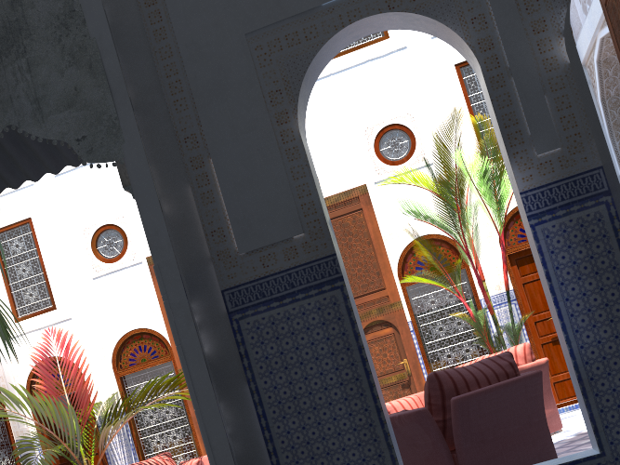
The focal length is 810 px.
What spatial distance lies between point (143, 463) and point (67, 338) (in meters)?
1.83

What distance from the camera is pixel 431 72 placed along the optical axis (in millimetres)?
7844

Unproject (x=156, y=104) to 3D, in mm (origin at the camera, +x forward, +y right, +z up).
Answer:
(3251, -588, 480)

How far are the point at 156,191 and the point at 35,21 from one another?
0.71m

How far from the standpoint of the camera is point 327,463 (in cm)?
290

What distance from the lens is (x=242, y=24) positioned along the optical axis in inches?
127

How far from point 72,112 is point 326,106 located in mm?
5149

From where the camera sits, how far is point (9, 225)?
8.39 meters

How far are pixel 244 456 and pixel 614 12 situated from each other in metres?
3.09

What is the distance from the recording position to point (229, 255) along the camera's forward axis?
3089mm

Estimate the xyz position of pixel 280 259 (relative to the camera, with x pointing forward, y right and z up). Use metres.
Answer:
(3.05, -0.11, -0.10)

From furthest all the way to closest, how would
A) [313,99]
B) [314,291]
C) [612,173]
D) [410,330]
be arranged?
[313,99] > [410,330] > [314,291] > [612,173]

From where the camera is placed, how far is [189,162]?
3176mm

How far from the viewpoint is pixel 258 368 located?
3.00 meters

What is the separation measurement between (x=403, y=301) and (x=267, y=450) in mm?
4716

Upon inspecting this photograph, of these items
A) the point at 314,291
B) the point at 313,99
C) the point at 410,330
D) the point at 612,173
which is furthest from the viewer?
the point at 313,99

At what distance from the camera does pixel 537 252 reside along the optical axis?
275 cm

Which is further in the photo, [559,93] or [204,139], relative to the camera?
[204,139]

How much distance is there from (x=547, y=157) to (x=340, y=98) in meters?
5.15

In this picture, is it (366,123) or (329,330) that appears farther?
(366,123)

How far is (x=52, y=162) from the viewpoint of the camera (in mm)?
4017

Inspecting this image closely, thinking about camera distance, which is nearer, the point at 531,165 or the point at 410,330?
the point at 531,165

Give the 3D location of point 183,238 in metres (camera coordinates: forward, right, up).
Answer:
(3.15, -0.48, -0.03)
